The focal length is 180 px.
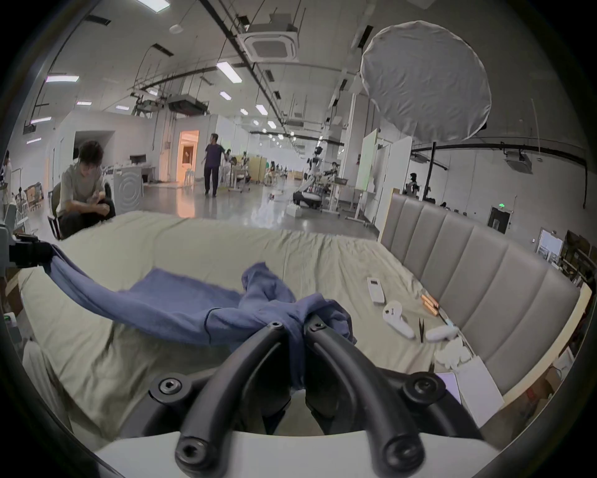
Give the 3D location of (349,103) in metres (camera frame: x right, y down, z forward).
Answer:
(1.872, -5.057, 5.140)

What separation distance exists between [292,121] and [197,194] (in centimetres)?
499.7

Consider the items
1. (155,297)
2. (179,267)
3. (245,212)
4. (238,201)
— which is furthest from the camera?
(238,201)

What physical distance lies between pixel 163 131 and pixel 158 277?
25.653 ft

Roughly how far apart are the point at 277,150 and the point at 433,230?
23.115ft

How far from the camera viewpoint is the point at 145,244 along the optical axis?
610 millimetres

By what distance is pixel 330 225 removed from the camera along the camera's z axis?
3.118 meters

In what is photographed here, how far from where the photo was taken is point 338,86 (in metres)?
4.485

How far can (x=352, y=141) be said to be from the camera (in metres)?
5.028

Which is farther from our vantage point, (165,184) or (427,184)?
(165,184)

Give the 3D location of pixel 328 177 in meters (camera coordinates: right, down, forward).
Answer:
(0.739, -1.526, 4.132)

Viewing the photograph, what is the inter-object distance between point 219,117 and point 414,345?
7962 mm

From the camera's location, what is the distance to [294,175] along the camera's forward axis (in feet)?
21.644

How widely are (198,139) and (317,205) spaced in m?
5.641

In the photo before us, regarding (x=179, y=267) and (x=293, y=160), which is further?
(x=293, y=160)

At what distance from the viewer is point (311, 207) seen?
4.143 m

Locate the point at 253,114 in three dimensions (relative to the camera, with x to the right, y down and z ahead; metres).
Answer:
(-1.916, -5.331, 6.168)

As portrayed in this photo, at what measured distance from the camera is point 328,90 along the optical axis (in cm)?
495.7

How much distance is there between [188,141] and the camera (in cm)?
563.3

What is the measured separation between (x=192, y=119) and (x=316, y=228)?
6.987 metres

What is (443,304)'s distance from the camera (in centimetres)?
49.2

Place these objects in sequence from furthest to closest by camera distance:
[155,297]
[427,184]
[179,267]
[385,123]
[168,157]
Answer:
[168,157], [385,123], [427,184], [179,267], [155,297]

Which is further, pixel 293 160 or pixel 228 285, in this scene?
pixel 293 160
